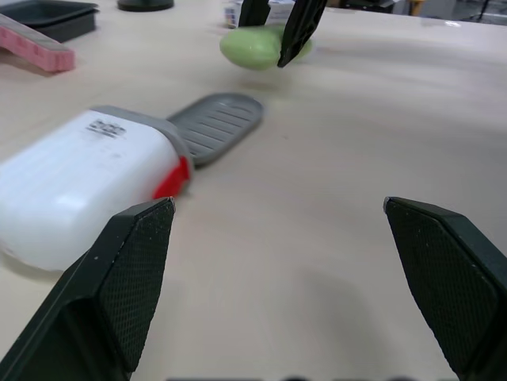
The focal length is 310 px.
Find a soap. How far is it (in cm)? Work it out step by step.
Location: (252, 48)
Edge pixels: (220, 48), (280, 48)
Size in the image = 280 − 220 = 60 px
Physical size ≈ 4.5 cm
Depth = focal length × physical size / size in the image = 310 × 4.5 / 60 = 23.2 cm
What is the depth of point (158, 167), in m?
0.15
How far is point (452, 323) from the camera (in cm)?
6.8
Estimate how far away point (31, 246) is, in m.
0.12
